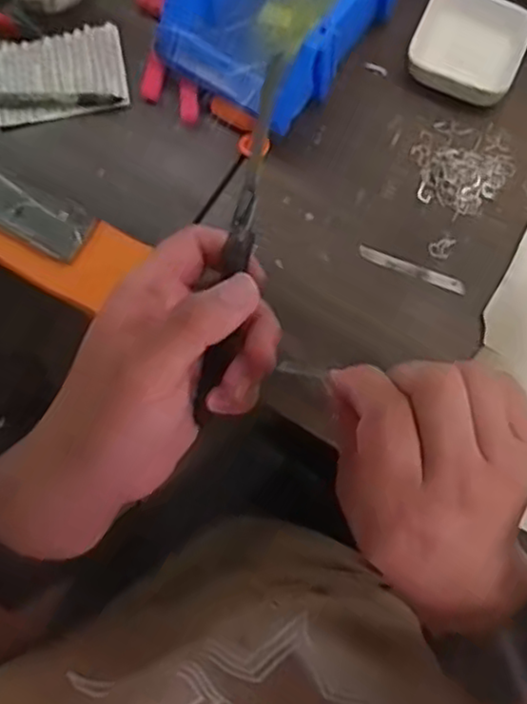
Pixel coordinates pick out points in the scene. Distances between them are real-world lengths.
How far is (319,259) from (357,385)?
0.758 ft

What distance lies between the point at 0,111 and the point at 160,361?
36.3 centimetres

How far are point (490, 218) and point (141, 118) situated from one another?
0.281 m

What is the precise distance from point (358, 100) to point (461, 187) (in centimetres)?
10.8

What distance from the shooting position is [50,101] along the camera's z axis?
54.9cm

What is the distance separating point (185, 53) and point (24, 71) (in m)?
0.144

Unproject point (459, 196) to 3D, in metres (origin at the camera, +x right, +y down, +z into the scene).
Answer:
(0.148, -0.118, 0.510)

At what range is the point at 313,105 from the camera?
53.3cm

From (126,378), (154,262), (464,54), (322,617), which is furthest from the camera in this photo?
(464,54)

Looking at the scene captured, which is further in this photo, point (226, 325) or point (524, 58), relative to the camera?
point (524, 58)

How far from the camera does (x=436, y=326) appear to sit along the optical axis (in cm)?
49.0

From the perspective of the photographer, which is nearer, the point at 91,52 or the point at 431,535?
the point at 431,535

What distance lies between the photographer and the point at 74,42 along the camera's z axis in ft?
1.834

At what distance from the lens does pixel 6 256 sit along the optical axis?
1.691 feet

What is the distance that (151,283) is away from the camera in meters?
0.330

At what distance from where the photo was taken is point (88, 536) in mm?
347

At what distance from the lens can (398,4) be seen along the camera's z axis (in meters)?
0.541

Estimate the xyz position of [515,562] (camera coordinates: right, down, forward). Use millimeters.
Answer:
(115, 96, 316)

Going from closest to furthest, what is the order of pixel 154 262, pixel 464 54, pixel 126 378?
1. pixel 126 378
2. pixel 154 262
3. pixel 464 54

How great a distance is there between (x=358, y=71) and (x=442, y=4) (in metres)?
0.081

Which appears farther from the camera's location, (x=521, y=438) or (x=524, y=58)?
(x=524, y=58)

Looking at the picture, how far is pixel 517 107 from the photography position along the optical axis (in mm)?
523

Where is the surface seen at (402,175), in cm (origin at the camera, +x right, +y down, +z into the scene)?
(10.7, -13.6, 52.0)
